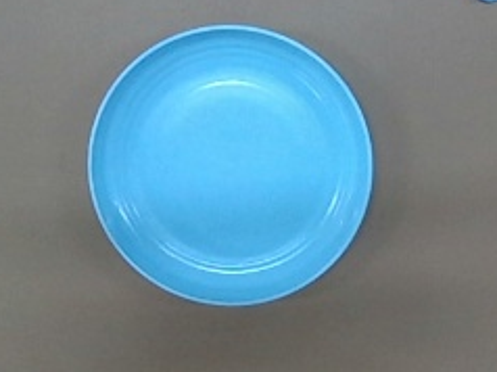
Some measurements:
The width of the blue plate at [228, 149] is 19.7 centimeters.
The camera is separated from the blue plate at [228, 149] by 58.1 centimeters.
